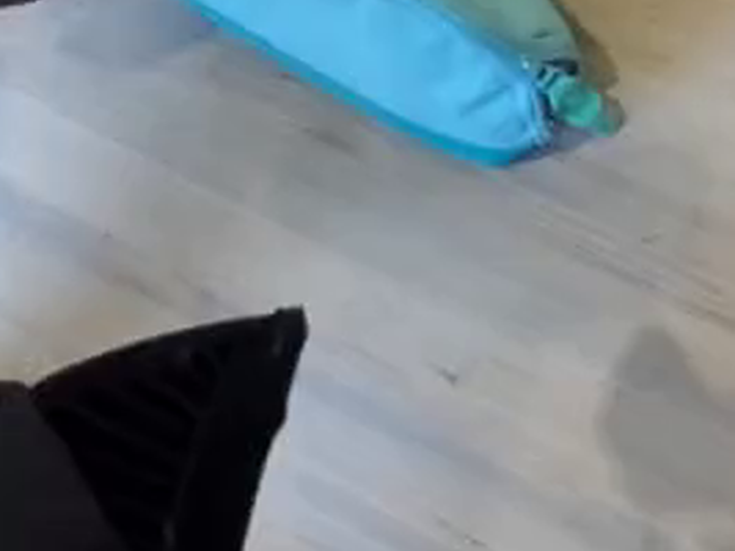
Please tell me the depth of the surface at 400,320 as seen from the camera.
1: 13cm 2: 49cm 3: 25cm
2

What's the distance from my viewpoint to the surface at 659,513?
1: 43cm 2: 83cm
1

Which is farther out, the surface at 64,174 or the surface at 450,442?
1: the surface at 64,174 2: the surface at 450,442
1

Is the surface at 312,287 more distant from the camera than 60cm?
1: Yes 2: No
2

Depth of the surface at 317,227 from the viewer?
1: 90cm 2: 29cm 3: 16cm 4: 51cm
4

